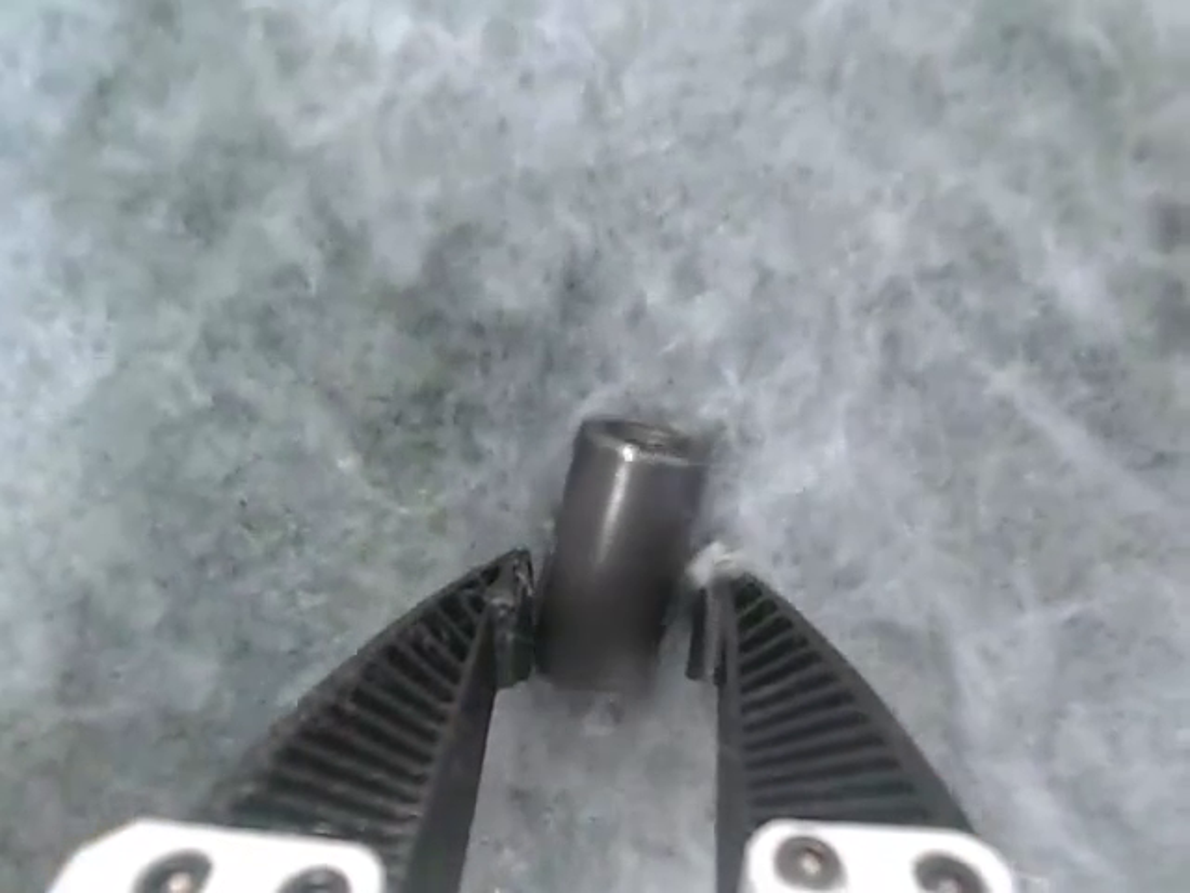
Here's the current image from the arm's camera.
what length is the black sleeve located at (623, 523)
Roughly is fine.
4 cm
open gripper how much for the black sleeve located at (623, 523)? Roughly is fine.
2 cm
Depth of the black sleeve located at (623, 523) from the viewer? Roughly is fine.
12 cm
